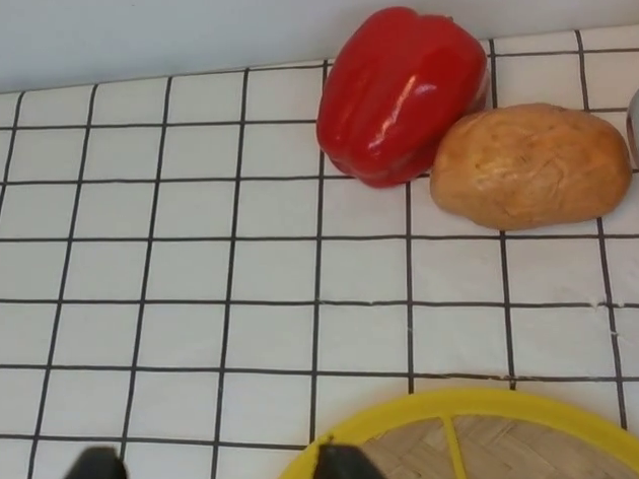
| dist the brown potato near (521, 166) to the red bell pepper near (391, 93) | 0.074 meters |
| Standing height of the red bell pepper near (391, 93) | 0.073 meters |
